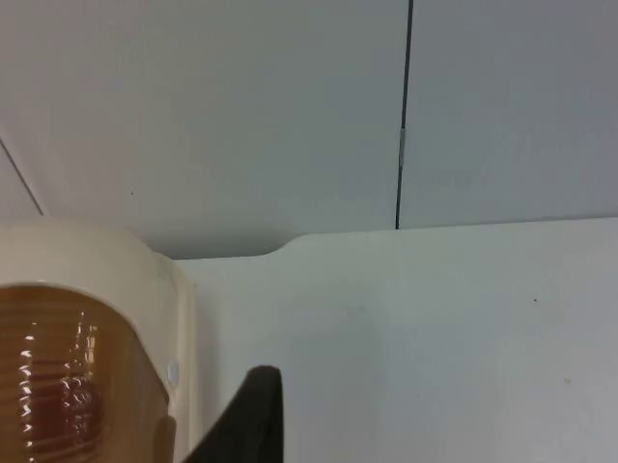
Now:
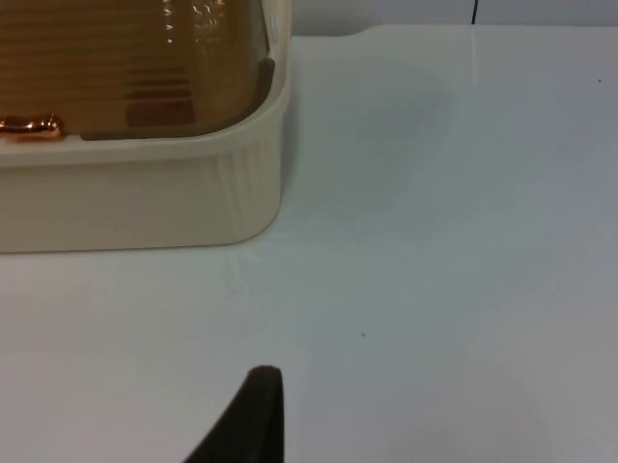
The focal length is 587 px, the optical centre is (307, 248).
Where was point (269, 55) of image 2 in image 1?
[169, 410]
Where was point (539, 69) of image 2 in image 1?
[470, 287]
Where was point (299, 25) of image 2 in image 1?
[217, 238]
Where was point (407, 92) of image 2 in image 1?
[335, 330]
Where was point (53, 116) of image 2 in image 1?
out of view
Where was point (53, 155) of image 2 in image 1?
out of view
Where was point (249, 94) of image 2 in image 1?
out of view
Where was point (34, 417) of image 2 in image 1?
out of view
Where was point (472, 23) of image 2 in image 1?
[396, 228]
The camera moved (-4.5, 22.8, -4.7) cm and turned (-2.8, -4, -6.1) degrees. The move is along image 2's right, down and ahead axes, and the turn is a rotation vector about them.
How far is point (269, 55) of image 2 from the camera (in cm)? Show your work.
Same point in image 1: (169, 410)
Lens distortion: small
Without the rotation = (169, 410) rotated by (2.8, 4, 6.1) degrees = (198, 364)
Shift in y = 364 - 55 = 309 px
Pixels from centre = 364 - 248 = 116 px
Depth = (focal length * move down - pixels from centre * move ahead) / shift = (587 * 22.8 - 116 * (-4.7)) / 309 = (13383.6 - (-545.2)) / 309 = 13928.8 / 309 = 45.1 cm
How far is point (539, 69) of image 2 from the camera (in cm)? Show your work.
Same point in image 1: (470, 287)
Lens distortion: small
Without the rotation = (470, 287) rotated by (2.8, 4, 6.1) degrees = (511, 278)
Shift in y = 278 - 69 = 209 px
Pixels from centre = 278 - 248 = 30 px
Depth = (focal length * move down - pixels from centre * move ahead) / shift = (587 * 22.8 - 30 * (-4.7)) / 209 = (13383.6 - (-141)) / 209 = 13524.6 / 209 = 64.7 cm
